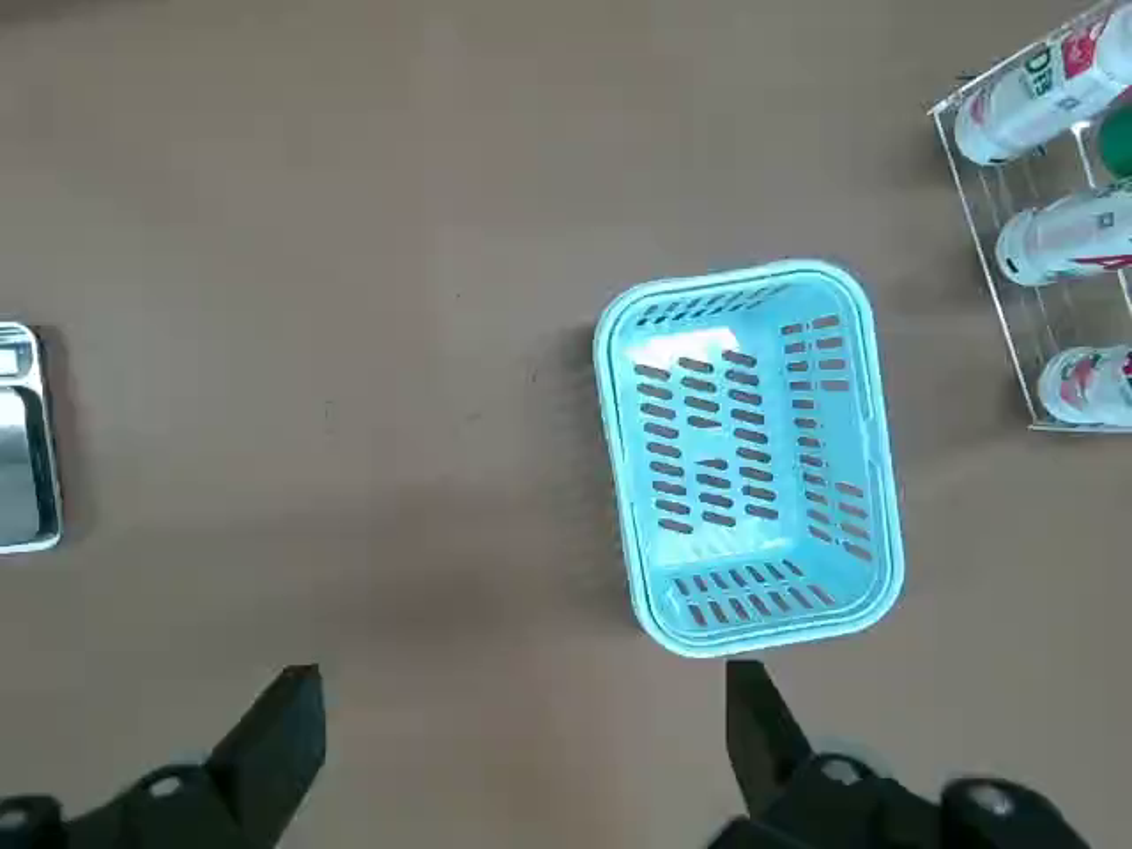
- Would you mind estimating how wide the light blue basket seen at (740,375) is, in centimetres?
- 19.7 centimetres
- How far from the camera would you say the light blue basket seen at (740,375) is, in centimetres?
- 63.3 centimetres
